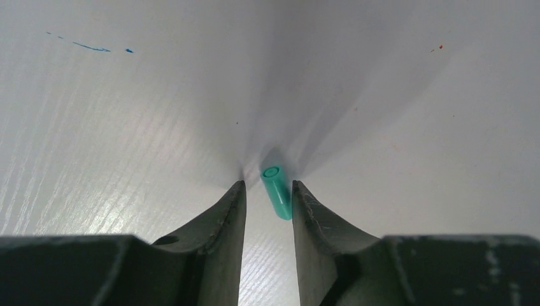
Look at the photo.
What lateral offset separates the teal cap located at (x=272, y=175) from the gripper's fingertips?

Roughly 2 mm right.

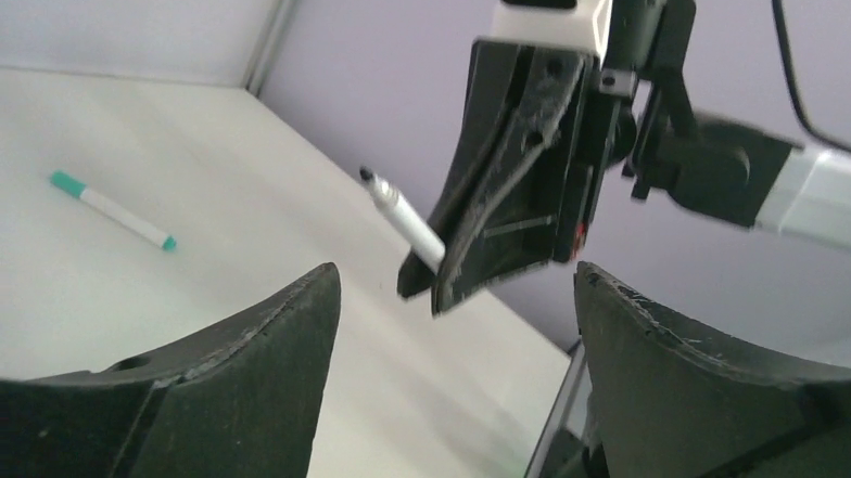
What lateral offset separates the white pen located at (x=391, y=204) from the gripper's fingertips?

Roughly 21 mm left.

